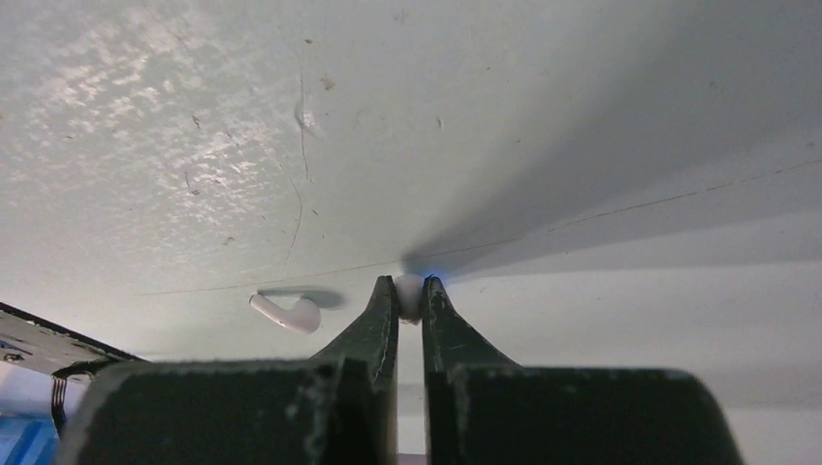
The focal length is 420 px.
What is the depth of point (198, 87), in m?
0.094
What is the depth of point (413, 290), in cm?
12.9
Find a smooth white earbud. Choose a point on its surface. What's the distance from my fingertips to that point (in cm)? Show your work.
Where the fingertips would meet: at (412, 282), depth ≈ 14.9 cm
Smooth white earbud: at (298, 319), depth ≈ 17.4 cm
Ahead = object depth - fingertip depth = 17.4 - 14.9 = 2.5 cm
Right of the fingertips ≈ -4.8 cm
Down from the fingertips ≈ 1.8 cm
Distance = sqrt(ahead^2 + right^2 + down^2) = sqrt(2.5^2 + (-4.8)^2 + 1.8^2) = 5.7 cm
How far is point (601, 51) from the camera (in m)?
0.078
